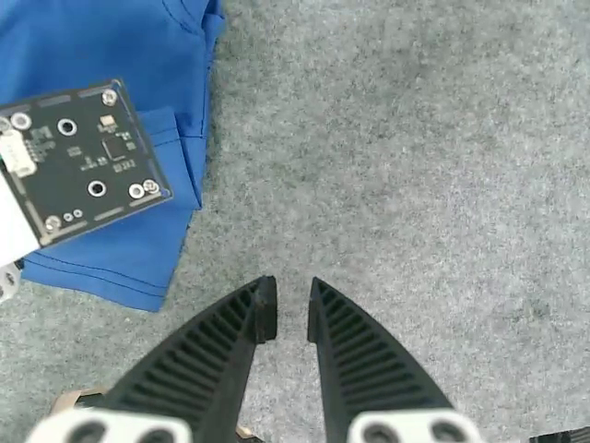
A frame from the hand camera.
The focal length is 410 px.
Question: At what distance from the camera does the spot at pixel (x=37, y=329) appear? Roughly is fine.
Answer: Roughly 25 cm.

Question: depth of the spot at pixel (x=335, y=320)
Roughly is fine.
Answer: Roughly 11 cm.

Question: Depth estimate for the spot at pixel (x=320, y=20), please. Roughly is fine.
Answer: Roughly 24 cm.

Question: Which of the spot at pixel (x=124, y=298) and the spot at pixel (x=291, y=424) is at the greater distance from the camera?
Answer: The spot at pixel (x=291, y=424).

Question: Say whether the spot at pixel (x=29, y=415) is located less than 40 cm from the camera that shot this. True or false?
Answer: True.

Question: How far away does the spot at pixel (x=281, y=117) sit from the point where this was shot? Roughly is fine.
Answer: Roughly 25 cm.

